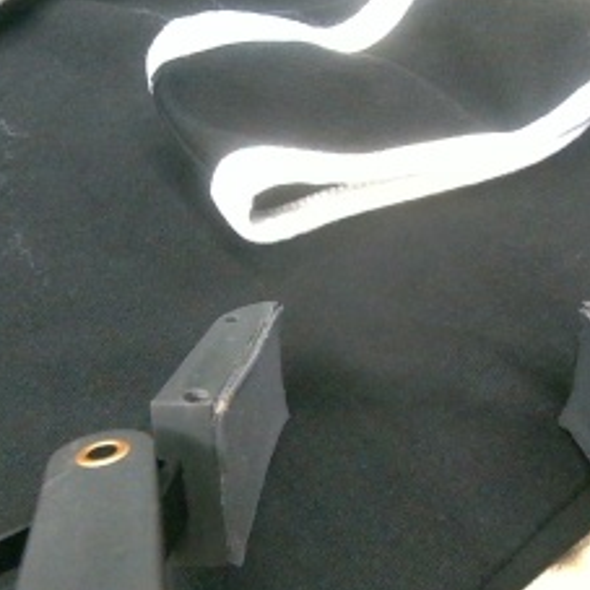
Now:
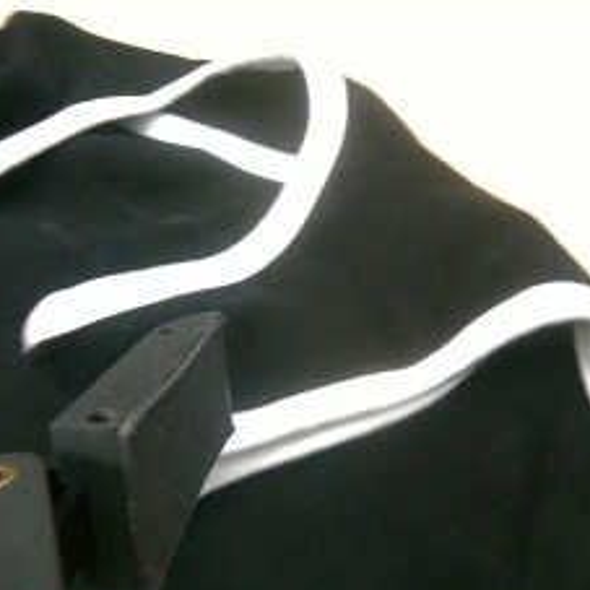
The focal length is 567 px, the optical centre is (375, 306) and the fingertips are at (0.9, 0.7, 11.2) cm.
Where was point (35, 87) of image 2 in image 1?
out of view
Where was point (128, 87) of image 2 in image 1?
out of view
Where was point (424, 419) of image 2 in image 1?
[536, 172]
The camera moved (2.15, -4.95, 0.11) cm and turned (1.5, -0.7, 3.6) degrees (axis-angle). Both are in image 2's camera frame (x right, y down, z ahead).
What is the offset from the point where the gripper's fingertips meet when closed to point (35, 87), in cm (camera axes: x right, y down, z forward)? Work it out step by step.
Match in image 1: out of view, so can't triangulate
Depth by eye ≈ 19.5 cm
Right of the camera = (x - centre x) * depth / focal length = (35 - 375) * 19.5 / 567 = -11.7 cm
Down from the camera = (y - centre y) * depth / focal length = (87 - 306) * 19.5 / 567 = -7.5 cm
From the fingertips = (right, down, depth) - fingertips = (-11.7, -7.5, 19.5) - (0.9, 0.7, 11.2) = (-12.6, -8.2, 8.3) cm
Would closing now pinch that exact spot? no
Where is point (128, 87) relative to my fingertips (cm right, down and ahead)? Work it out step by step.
Match in image 1: out of view, so can't triangulate
Depth by eye ≈ 19.8 cm
Right of the camera = (x - centre x) * depth / focal length = (128 - 375) * 19.8 / 567 = -8.6 cm
Down from the camera = (y - centre y) * depth / focal length = (87 - 306) * 19.8 / 567 = -7.6 cm
From the fingertips = (right, down, depth) - fingertips = (-8.6, -7.6, 19.8) - (0.9, 0.7, 11.2) = (-9.5, -8.3, 8.6) cm
Would closing now pinch that exact spot? no
